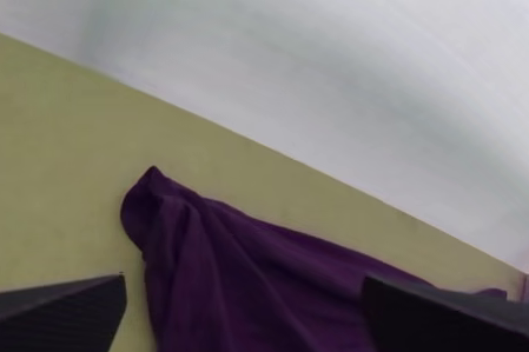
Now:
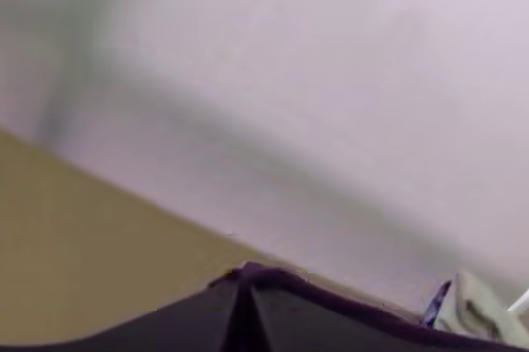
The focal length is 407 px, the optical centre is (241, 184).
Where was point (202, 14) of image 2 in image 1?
out of view
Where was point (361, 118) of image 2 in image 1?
[519, 48]
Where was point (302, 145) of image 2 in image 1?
[443, 74]
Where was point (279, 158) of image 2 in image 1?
[413, 88]
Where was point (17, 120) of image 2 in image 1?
[47, 35]
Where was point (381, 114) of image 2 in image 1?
out of view
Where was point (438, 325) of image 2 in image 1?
out of view
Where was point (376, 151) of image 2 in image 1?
[527, 91]
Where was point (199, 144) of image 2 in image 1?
[308, 63]
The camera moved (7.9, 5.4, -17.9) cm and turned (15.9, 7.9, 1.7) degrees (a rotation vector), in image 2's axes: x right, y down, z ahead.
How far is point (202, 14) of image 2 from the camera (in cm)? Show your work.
Same point in image 1: out of view, so can't triangulate
Depth by eye: about 54.5 cm
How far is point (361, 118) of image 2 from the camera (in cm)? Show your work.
Same point in image 1: (519, 48)
Lens distortion: too large to triangulate
Depth by eye: about 64.3 cm
